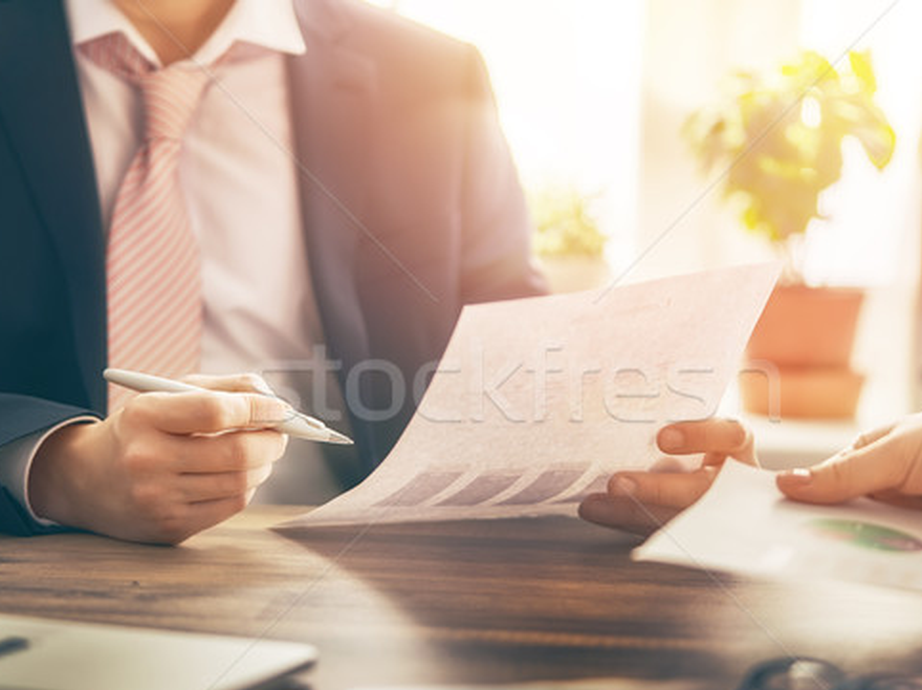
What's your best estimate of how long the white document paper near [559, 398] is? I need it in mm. about 308 mm
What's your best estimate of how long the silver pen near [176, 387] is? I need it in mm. about 145 mm
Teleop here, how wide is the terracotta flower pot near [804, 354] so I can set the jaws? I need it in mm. about 162 mm
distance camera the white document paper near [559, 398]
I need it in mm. about 874 mm
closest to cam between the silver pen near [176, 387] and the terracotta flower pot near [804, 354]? the silver pen
